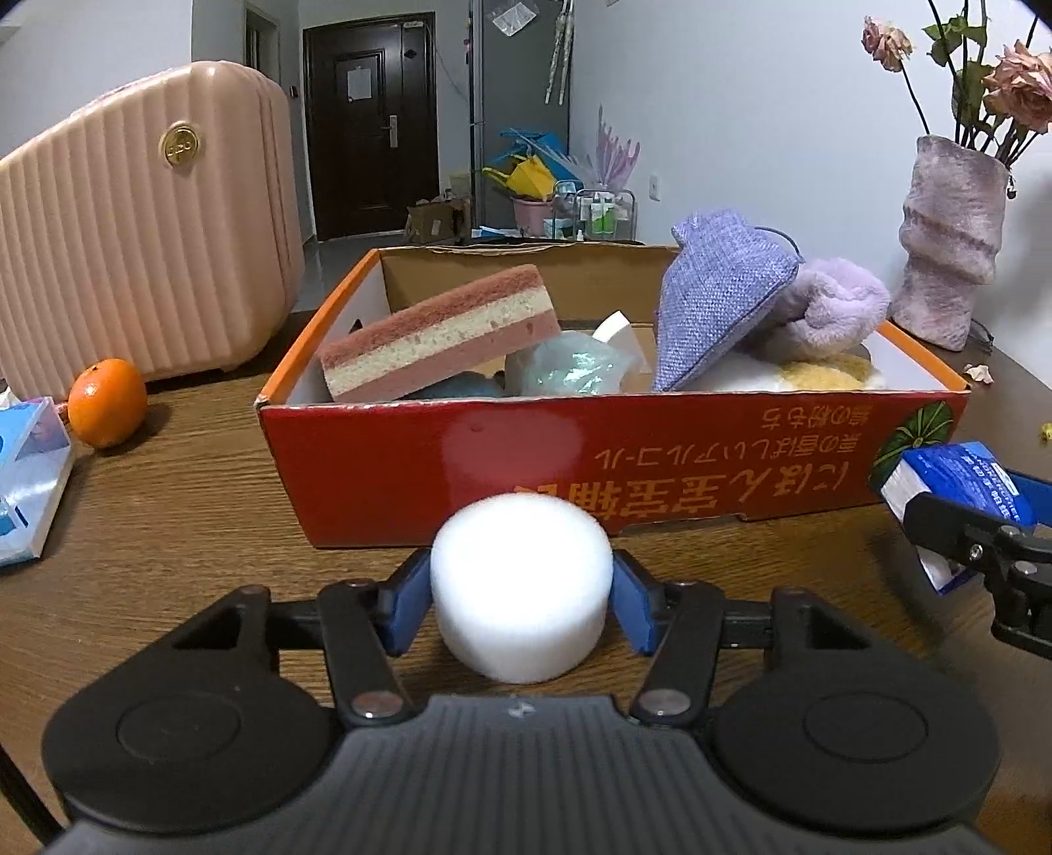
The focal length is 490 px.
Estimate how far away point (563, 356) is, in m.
0.218
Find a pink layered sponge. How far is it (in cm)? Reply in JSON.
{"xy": [440, 335], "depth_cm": 19.0}
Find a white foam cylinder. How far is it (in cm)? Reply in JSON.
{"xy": [519, 592], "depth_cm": 12.7}
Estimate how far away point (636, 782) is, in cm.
4.4
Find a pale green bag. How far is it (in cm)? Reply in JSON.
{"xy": [565, 367], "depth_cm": 21.5}
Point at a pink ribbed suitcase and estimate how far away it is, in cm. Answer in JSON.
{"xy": [132, 230], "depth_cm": 22.9}
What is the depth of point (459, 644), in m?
0.133
